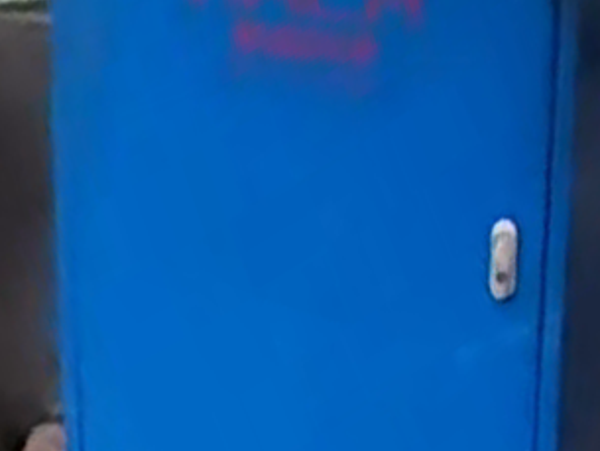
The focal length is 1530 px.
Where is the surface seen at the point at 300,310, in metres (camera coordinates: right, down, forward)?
(0.001, 0.099, 1.808)

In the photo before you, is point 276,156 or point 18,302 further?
point 18,302

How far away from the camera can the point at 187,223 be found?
72.42 inches

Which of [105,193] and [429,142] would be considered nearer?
[429,142]

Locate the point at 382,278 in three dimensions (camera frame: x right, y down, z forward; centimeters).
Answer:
(9.4, 6.0, 174.8)

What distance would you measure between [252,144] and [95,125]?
20.0cm

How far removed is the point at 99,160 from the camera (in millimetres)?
1868

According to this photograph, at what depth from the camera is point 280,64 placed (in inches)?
68.42

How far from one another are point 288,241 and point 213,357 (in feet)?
0.596

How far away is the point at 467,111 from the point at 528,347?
0.270 meters

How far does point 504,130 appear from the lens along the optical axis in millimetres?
1604

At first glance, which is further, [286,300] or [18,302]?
[18,302]

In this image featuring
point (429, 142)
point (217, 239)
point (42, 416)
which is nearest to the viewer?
point (429, 142)

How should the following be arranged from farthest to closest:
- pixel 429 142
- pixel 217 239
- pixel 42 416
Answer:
pixel 42 416 > pixel 217 239 > pixel 429 142

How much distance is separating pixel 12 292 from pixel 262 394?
662mm

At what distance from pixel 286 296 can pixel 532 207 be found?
343 mm

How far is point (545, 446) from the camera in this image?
1.664 meters

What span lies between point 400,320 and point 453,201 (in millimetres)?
164

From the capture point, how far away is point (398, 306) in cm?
174.5

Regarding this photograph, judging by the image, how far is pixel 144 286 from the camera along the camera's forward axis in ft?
6.184

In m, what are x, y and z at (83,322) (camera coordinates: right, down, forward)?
(-0.263, 0.120, 1.944)

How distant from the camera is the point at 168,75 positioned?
5.880ft

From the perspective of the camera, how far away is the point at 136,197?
6.090ft
